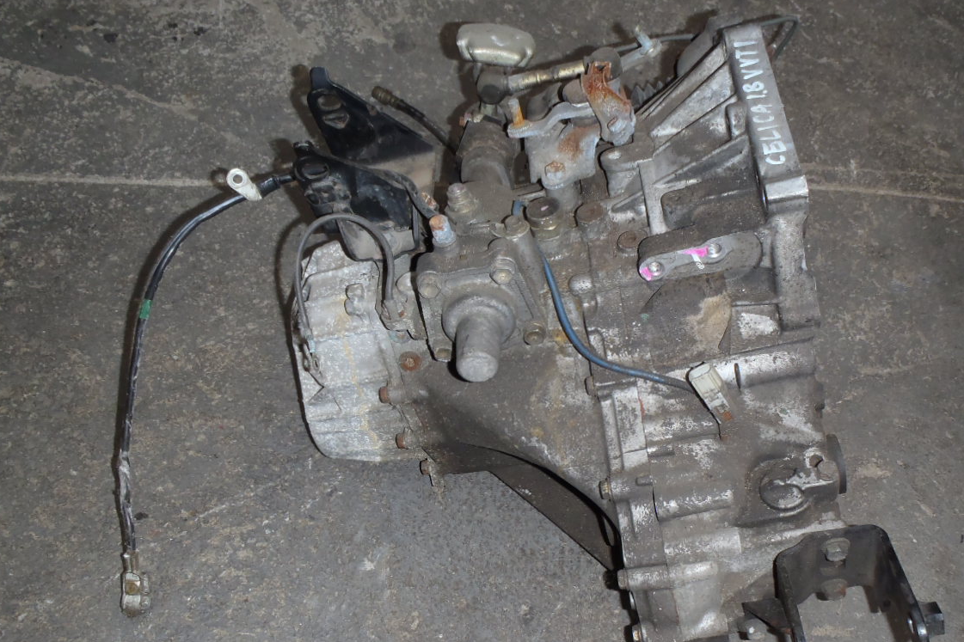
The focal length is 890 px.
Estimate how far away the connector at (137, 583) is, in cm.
80.0
